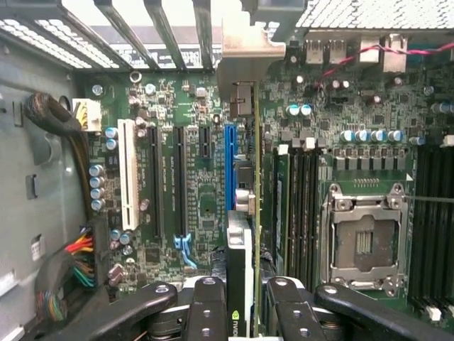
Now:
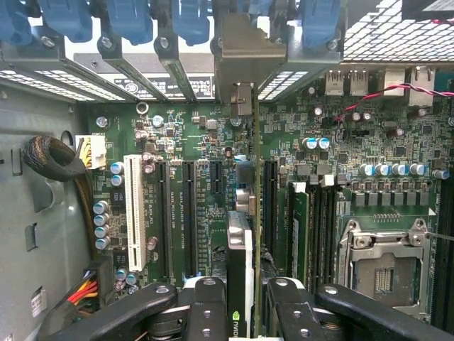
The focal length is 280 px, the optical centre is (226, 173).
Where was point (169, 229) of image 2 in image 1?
[161, 192]
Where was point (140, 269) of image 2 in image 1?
[132, 228]
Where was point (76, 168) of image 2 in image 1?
[73, 125]
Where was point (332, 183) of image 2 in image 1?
[313, 146]
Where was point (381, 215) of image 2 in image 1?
[361, 180]
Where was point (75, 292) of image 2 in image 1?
[72, 243]
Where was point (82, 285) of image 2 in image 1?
[79, 239]
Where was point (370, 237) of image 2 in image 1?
[351, 200]
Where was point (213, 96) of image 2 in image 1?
[202, 66]
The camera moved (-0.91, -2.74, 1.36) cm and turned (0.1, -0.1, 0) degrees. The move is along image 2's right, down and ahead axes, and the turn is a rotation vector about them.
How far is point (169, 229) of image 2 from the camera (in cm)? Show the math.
Same point in image 1: (161, 192)
Lens distortion: small
With the camera's turn undone = (161, 192) rotated by (-0.1, 0.1, 0) degrees = (162, 192)
Parallax in y = 192 − 229 = -37 px
Pixels from centre = 192 − 173 = 19 px
Depth = (focal length × move down − pixels from centre × move ahead) ÷ parallax = (280 × (-2.74) − 19 × 1.36) ÷ (-37) = (-767.2 − 25.84) ÷ (-37) = -793.04 ÷ (-37) = 21.4 cm
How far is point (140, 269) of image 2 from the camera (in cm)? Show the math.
Same point in image 1: (132, 228)
Lens distortion: small
With the camera's turn undone = (132, 228) rotated by (-0.1, 0.1, 0) degrees = (133, 228)
Parallax in y = 228 − 269 = -41 px
Pixels from centre = 228 − 173 = 55 px
Depth = (focal length × move down − pixels from centre × move ahead) ÷ parallax = (280 × (-2.74) − 55 × 1.36) ÷ (-41) = (-767.2 − 74.8) ÷ (-41) = -842 ÷ (-41) = 20.5 cm
